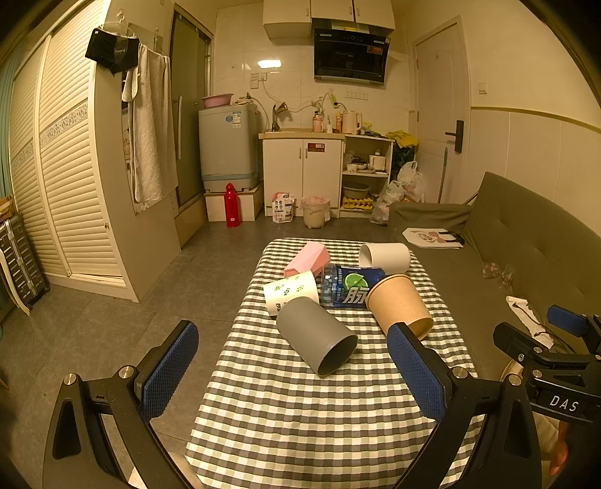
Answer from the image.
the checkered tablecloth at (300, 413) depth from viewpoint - 0.8 ft
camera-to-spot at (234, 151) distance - 5.9 ft
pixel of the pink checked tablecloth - no pink checked tablecloth in this image
